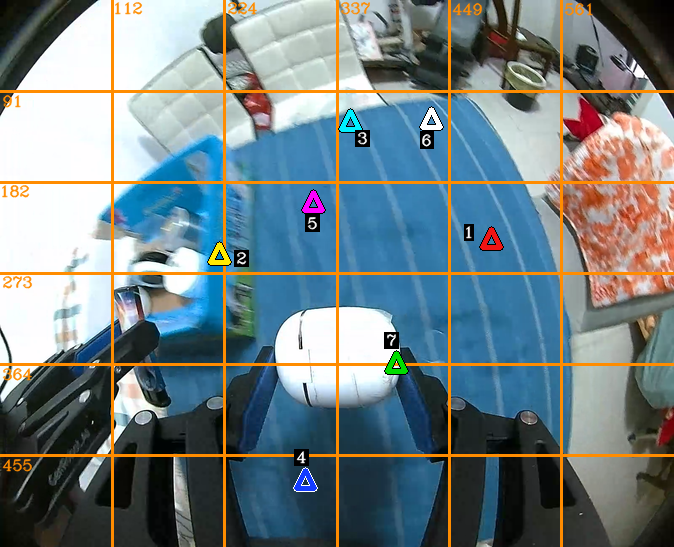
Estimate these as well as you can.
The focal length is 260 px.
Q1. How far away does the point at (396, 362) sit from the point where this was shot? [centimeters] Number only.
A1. 10.8

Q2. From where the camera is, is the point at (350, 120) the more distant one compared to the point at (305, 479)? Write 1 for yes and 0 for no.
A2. 1

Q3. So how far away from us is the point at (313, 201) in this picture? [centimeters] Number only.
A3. 34.8

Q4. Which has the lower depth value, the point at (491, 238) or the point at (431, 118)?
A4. point at (491, 238)

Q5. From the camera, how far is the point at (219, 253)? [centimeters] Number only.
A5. 26.2

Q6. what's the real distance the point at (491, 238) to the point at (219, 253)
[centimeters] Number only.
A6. 32.4

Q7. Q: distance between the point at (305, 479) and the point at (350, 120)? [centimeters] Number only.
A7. 54.0

